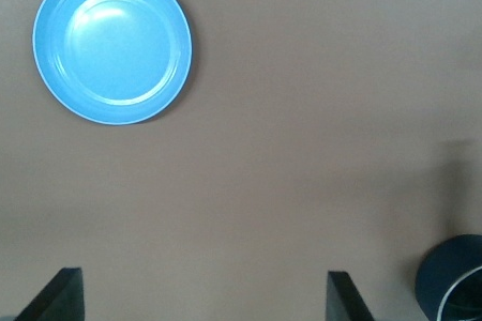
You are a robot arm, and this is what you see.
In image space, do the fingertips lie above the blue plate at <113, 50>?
no

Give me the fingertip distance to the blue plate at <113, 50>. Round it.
17in

